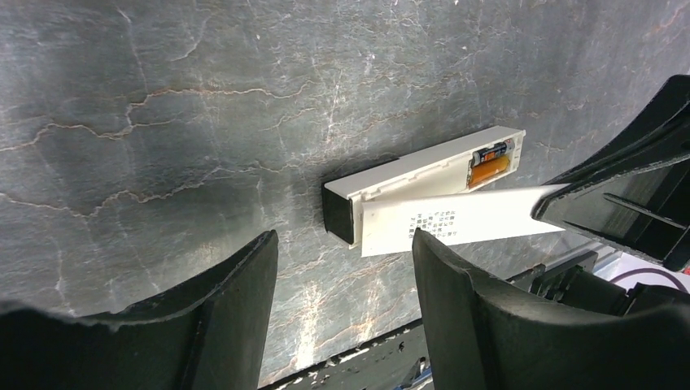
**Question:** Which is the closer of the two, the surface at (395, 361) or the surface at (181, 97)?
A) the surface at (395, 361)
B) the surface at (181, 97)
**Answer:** B

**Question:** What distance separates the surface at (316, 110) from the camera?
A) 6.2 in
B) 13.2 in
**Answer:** A

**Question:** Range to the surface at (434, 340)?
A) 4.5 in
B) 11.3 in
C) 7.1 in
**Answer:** A

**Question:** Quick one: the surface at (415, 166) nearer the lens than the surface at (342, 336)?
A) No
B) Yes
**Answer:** B

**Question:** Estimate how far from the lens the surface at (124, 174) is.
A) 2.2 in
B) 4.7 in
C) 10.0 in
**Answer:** B

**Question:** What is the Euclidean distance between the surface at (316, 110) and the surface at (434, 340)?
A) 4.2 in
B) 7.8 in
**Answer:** A

